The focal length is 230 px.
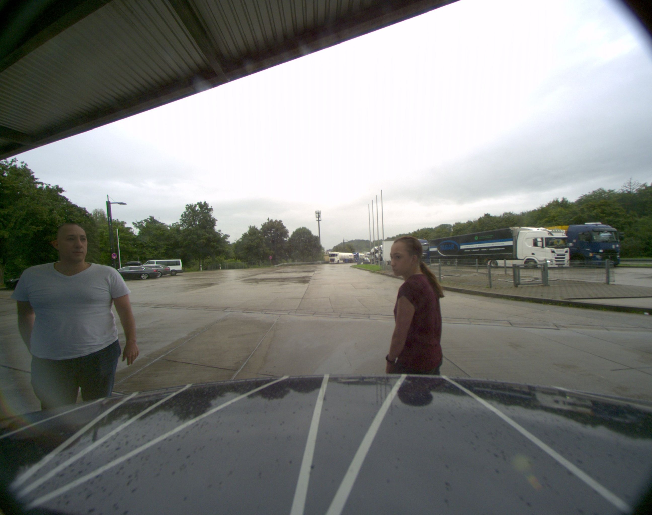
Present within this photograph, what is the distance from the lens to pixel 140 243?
36.8m

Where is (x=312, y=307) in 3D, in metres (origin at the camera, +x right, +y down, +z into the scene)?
(-0.52, 1.60, 7.80)

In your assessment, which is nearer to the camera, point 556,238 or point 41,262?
point 41,262

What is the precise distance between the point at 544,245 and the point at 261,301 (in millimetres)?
26240

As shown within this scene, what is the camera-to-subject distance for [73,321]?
1.53 meters

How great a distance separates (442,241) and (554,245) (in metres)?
13.2

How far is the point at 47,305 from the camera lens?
151 centimetres

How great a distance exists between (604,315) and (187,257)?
4834 cm

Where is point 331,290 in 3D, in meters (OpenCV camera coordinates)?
(0.21, 1.54, 11.77)

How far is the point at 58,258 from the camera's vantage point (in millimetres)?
1486

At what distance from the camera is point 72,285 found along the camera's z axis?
1.53m

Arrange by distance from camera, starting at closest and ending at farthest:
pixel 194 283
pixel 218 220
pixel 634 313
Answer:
pixel 634 313
pixel 194 283
pixel 218 220

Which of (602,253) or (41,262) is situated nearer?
(41,262)

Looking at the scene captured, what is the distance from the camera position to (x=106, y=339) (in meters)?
1.69

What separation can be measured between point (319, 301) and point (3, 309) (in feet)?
25.1

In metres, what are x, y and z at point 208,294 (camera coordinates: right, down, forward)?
(-5.94, 1.72, 11.42)

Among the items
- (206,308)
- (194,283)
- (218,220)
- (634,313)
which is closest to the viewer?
(634,313)

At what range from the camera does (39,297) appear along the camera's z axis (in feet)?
4.88

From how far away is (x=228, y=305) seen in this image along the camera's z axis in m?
8.51

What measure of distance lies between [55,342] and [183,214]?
48819mm

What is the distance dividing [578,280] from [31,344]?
15382 millimetres

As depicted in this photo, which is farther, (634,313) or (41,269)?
(634,313)

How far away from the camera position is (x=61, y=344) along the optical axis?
1484mm
